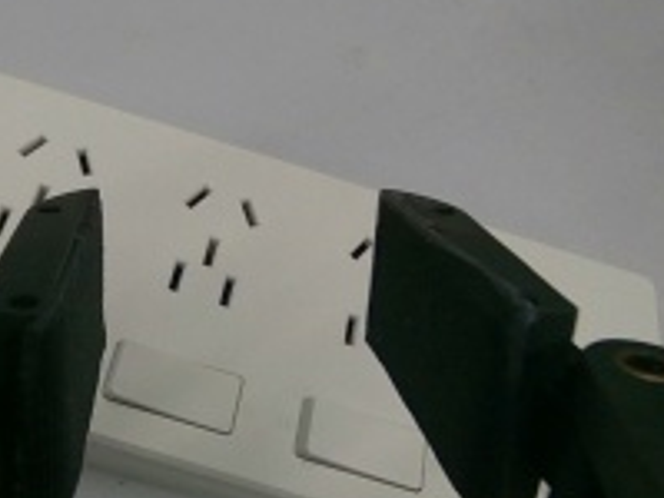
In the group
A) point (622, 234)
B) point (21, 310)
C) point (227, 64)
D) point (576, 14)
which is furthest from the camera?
point (576, 14)

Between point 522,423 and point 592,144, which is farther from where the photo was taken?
point 592,144

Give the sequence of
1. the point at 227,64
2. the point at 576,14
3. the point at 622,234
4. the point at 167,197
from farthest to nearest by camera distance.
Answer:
the point at 576,14 > the point at 622,234 > the point at 227,64 > the point at 167,197

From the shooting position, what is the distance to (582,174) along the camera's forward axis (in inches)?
10.23

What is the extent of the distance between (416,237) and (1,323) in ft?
0.181

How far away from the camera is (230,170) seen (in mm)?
184

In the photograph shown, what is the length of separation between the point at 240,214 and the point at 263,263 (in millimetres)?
14

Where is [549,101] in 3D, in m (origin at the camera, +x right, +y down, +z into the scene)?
(0.074, -0.052, 0.272)

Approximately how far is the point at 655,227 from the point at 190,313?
0.167 meters

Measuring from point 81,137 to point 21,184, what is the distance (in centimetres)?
2.0

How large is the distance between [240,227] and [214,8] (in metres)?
0.101

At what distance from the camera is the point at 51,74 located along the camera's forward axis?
0.208 m

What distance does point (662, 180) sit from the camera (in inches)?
10.65

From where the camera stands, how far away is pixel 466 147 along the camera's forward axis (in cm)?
24.8

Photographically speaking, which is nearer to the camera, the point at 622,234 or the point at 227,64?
the point at 227,64

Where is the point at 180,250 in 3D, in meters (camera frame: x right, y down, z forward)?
(-0.036, 0.000, 0.170)

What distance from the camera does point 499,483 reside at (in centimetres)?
8.6

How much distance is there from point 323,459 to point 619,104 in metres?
0.189

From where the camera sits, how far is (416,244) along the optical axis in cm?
10.1

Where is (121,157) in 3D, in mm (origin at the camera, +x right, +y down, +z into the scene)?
(-53, -23, 176)

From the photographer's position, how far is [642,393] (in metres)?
0.077

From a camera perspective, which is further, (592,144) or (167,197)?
(592,144)

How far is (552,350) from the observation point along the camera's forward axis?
0.274 feet
